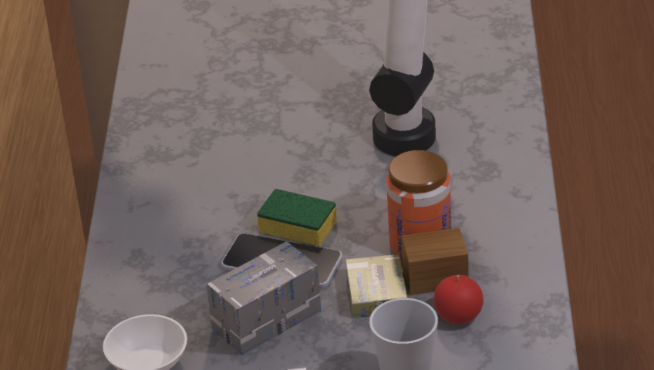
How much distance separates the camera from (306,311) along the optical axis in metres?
2.50

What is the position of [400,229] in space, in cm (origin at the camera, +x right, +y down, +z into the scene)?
(9.6, 5.8, 256.0)

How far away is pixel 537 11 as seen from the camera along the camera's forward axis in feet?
15.47

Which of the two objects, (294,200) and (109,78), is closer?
(294,200)

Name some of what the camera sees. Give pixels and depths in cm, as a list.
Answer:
- sponge (297, 216): 262.7 cm
- box (374, 282): 252.3 cm

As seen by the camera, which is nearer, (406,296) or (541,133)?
(406,296)

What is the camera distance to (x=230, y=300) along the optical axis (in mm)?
2432

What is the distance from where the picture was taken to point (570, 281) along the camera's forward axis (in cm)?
392.7

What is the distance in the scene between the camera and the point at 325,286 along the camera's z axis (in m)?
2.56

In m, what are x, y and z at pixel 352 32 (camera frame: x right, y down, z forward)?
(0.040, -0.236, 3.036)

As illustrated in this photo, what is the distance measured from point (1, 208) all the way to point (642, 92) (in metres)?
1.82

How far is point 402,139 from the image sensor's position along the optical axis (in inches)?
108.41

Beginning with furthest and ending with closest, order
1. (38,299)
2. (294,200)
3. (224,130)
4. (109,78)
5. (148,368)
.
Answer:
(109,78)
(38,299)
(224,130)
(294,200)
(148,368)

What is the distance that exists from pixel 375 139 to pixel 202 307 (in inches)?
15.89

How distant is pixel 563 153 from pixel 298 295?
1.88 m

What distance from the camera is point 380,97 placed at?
2.73m

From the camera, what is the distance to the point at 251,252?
261.4cm

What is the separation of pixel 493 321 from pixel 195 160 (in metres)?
0.55
